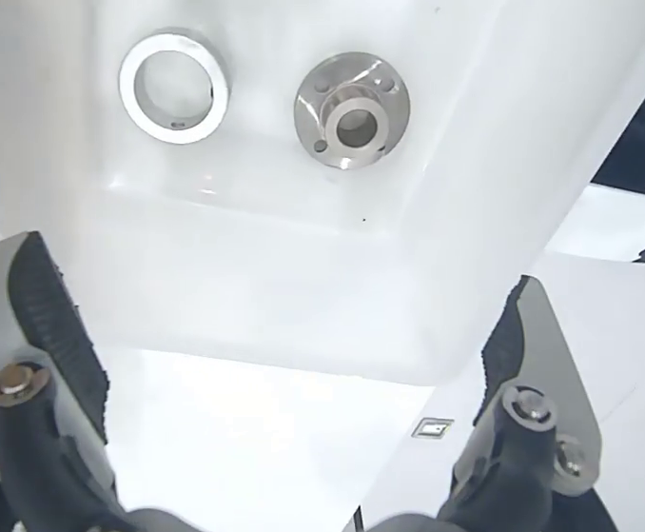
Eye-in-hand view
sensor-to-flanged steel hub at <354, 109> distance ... 0.21 m.
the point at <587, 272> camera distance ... 1.22 m.
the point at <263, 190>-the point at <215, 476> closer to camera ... The point at <263, 190>.
